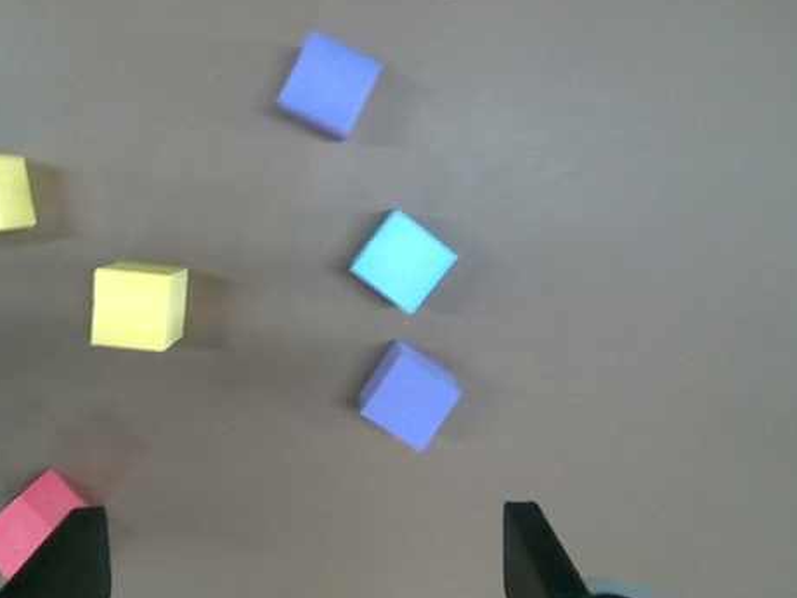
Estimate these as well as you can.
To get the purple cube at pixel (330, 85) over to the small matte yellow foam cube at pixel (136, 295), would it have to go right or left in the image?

left

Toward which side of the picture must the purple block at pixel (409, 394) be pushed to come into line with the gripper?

left

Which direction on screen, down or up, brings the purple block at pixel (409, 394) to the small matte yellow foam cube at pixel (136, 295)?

up

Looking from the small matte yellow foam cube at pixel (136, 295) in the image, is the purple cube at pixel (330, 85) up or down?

up

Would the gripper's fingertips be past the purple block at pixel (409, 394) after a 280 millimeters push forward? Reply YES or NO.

NO

